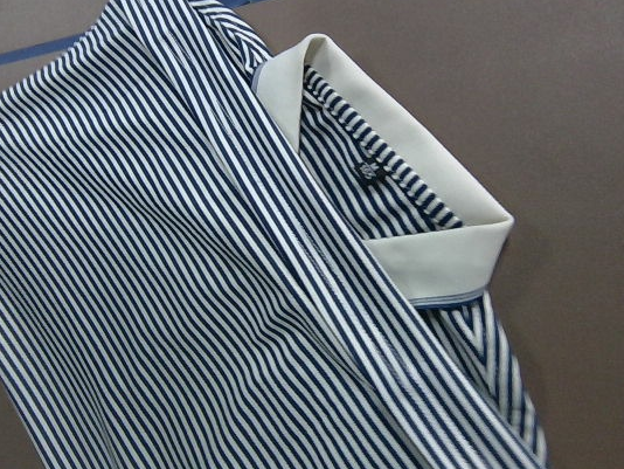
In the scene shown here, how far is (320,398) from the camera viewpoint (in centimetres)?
30.1

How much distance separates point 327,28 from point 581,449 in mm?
265

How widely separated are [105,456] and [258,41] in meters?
0.293

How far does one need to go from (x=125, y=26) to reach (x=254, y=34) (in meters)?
0.094

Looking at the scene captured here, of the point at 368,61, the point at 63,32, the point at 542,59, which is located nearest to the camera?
the point at 542,59

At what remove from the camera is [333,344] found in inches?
11.03

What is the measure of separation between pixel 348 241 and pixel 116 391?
0.661 ft

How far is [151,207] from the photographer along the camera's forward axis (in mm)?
355

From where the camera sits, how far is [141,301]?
0.363 m

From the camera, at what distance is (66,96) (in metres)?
0.379

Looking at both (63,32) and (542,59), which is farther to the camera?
(63,32)

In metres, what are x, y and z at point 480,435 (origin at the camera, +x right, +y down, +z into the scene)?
(0.077, 0.091, 0.251)

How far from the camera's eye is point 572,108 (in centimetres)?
27.5

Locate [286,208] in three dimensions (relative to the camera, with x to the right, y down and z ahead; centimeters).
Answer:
(-1.4, -1.4, 29.9)

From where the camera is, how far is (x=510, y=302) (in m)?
0.279

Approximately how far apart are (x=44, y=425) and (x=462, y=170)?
32.4cm

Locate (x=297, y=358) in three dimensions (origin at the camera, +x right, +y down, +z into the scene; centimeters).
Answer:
(-0.8, 7.0, 30.7)

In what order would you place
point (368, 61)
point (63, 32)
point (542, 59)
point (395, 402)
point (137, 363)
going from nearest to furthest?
point (395, 402), point (542, 59), point (368, 61), point (137, 363), point (63, 32)

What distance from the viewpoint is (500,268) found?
28.2 cm

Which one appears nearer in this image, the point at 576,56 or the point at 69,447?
the point at 576,56

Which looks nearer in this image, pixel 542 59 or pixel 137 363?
pixel 542 59

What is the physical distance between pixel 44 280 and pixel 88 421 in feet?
0.345

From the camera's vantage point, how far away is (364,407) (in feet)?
0.948
